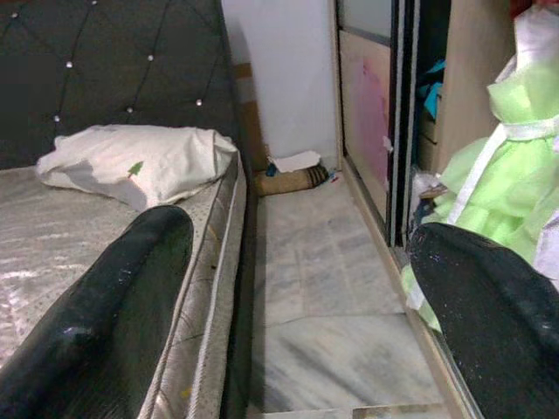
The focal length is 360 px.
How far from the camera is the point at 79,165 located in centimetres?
99.2

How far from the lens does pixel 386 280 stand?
3.630 ft

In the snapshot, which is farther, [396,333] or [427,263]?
[396,333]

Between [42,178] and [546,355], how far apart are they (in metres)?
1.29

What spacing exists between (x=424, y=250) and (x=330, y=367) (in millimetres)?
877

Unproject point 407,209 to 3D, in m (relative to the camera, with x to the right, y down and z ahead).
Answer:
(0.363, 0.000, 1.026)

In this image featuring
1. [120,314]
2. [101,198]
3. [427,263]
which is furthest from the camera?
[101,198]

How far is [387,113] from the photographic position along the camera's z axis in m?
0.96

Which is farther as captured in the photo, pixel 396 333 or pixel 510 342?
pixel 396 333

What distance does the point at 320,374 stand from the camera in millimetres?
873

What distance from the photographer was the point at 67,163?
101.7cm

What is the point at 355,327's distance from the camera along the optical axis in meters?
0.97

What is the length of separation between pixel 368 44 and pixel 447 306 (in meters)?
1.11

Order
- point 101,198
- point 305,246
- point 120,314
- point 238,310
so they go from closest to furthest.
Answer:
point 120,314 → point 238,310 → point 101,198 → point 305,246

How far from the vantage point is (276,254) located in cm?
129.2

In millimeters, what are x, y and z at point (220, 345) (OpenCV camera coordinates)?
(-108, 241, 628)

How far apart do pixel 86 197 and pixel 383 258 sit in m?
0.94

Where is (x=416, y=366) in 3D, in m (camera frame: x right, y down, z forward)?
(0.326, 0.381, 0.858)

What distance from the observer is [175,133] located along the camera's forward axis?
98.0 cm

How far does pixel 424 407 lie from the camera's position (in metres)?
0.78

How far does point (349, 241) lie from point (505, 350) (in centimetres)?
125.4

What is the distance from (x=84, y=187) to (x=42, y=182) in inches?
11.07

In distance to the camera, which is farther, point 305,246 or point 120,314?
point 305,246
